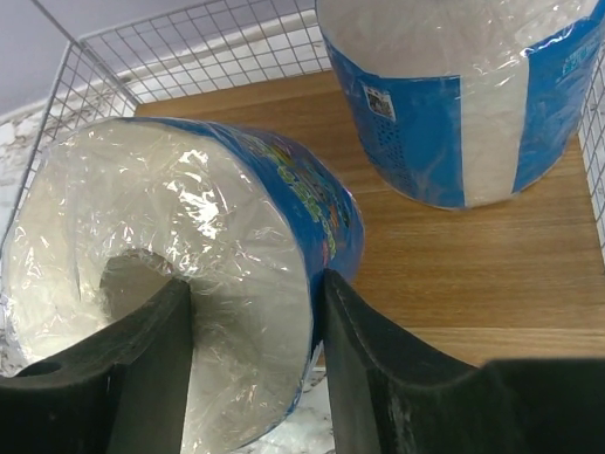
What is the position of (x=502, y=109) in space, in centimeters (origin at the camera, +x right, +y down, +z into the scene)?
(7.2, -4.2, 16.7)

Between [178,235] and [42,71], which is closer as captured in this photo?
[178,235]

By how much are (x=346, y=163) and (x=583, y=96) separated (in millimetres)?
122

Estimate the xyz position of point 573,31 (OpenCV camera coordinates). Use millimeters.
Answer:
(87, -63, 149)

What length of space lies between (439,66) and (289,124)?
0.153 m

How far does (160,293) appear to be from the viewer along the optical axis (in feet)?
0.396

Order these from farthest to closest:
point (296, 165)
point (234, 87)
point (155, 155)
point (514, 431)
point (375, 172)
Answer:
1. point (234, 87)
2. point (375, 172)
3. point (296, 165)
4. point (155, 155)
5. point (514, 431)

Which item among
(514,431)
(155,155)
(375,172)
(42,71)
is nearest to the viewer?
(514,431)

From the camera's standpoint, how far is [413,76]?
160 millimetres

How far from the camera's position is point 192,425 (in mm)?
141

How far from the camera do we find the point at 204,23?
36.9 cm

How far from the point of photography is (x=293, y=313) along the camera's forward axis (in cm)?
12.5

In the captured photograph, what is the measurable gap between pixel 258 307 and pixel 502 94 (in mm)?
111

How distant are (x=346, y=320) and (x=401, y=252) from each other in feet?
0.486

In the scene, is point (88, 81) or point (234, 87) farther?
point (88, 81)

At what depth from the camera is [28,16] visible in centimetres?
34.9

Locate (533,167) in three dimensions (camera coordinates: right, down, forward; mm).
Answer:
(104, -27, 212)

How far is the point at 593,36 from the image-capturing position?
0.156 meters

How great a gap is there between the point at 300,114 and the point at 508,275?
159 millimetres

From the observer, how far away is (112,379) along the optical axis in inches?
2.82

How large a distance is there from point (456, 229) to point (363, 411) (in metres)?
0.173

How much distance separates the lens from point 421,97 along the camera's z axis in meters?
0.165

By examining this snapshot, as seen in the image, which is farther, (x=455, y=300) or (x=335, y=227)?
(x=455, y=300)
